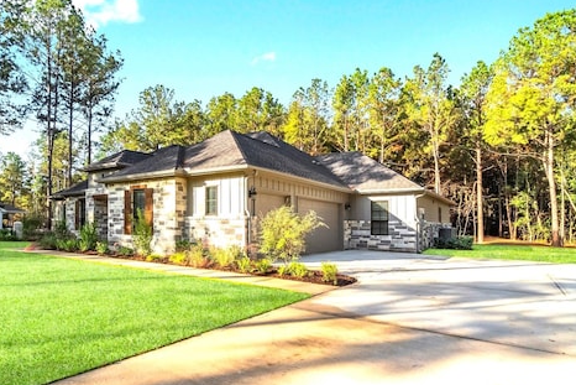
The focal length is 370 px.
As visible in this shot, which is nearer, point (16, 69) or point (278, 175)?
point (278, 175)

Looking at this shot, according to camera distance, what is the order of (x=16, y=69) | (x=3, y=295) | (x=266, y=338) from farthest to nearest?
(x=16, y=69), (x=3, y=295), (x=266, y=338)

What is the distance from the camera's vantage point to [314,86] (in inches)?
1093

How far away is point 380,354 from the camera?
375cm

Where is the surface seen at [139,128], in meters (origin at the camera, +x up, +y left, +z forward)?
(4.80, 11.19, 26.67)

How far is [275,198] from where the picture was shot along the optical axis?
11626 millimetres

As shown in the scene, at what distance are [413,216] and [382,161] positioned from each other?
12.6 m

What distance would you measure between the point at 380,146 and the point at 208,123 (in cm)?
1336

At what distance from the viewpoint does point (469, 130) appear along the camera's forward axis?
25564 mm

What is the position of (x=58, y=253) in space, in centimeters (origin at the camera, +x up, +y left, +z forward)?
(-213, 804, 1226)

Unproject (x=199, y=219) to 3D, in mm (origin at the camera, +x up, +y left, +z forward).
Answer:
(-834, 2735, 11130)

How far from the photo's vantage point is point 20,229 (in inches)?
839

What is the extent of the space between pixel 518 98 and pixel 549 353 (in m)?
19.1

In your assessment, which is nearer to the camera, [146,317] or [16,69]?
[146,317]

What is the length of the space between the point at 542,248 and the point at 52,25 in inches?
1144

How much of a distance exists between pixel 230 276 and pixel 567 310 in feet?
19.0

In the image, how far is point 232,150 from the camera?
1146 cm

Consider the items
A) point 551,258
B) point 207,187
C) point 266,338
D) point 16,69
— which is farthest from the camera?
point 16,69

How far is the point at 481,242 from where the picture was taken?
24.5m

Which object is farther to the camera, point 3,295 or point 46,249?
point 46,249

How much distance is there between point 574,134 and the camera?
72.4 ft

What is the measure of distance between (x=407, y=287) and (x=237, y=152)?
6092 millimetres

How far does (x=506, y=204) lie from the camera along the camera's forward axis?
102ft
